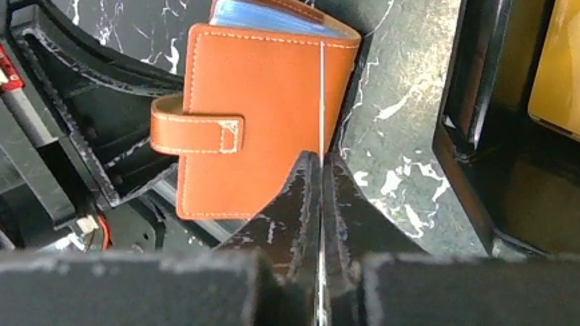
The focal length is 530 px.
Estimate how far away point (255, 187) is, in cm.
25.8
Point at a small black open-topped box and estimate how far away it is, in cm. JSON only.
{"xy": [536, 185], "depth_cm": 16.7}
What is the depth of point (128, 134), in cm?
25.4
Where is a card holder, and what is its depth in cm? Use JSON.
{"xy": [246, 114], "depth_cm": 23.8}
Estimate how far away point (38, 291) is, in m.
0.033
